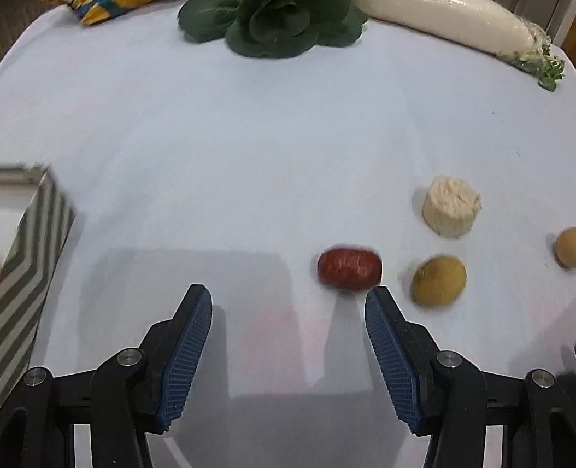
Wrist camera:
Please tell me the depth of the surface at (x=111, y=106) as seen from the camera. About 20.0 cm from the camera.
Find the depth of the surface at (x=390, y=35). Close to 29.4 cm.
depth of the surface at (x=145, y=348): 8.3 cm, roughly.
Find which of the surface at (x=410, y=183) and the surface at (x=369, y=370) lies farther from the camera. Farther: the surface at (x=410, y=183)
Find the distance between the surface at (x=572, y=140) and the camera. The depth is 24.6 cm.
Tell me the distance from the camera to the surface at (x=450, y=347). Roughly 13.5 cm.
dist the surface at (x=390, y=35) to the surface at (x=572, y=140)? They're about 22.6 cm apart.
